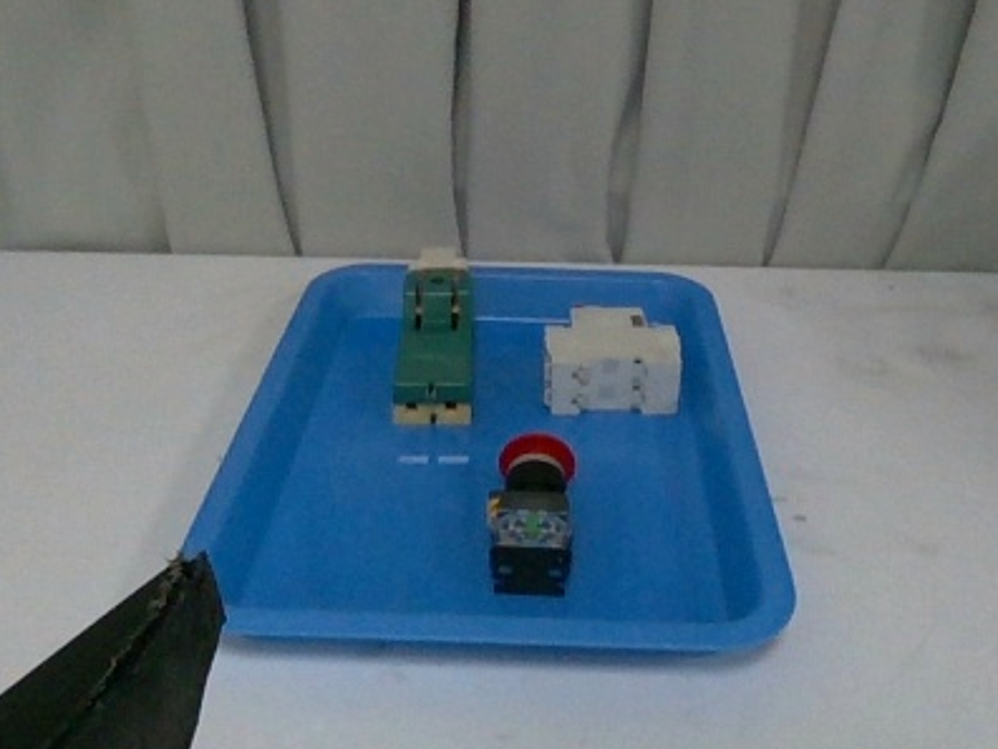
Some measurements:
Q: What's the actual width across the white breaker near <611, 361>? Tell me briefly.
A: Probably around 3.1 in.
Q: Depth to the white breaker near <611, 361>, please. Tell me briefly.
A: It's about 23.2 in away.
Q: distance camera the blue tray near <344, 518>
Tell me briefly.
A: That's 20.0 in.
